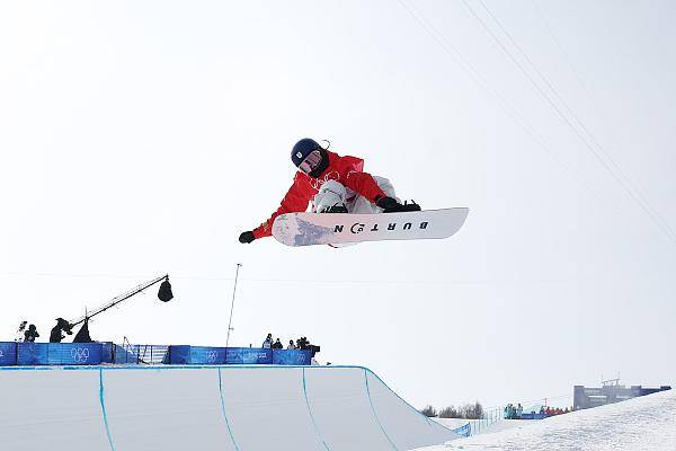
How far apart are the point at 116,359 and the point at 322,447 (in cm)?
749

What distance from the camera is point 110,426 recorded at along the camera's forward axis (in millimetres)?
7355

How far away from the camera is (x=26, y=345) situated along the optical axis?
1357 centimetres

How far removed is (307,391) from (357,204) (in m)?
3.83

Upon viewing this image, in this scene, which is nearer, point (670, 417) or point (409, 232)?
point (670, 417)

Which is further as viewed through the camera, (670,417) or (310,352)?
(310,352)

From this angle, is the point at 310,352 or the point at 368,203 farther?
the point at 310,352

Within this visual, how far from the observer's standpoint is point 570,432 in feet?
16.0

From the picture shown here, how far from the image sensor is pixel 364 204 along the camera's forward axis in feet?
27.0

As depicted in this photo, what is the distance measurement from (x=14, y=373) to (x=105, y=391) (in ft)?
3.58

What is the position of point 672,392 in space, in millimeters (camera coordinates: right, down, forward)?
(5049, 2529, 10336)

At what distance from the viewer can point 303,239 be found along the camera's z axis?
27.5ft

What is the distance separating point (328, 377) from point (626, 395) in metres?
50.9

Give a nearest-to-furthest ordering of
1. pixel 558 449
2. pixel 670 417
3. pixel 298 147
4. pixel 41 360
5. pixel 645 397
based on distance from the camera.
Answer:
pixel 558 449 → pixel 670 417 → pixel 298 147 → pixel 645 397 → pixel 41 360

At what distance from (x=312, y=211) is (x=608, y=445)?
15.3 feet

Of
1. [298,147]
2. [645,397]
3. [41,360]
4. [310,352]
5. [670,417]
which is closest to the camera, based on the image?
[670,417]

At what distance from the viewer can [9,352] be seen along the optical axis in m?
13.5

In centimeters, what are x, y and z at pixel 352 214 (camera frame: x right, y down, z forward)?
(16, -12, 793)

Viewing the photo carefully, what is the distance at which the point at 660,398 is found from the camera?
9.16 meters

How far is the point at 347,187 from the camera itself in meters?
8.12

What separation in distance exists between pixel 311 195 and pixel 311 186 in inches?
5.8

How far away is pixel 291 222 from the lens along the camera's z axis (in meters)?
8.30

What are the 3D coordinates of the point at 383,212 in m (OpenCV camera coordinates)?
(0.53, -0.15, 8.01)
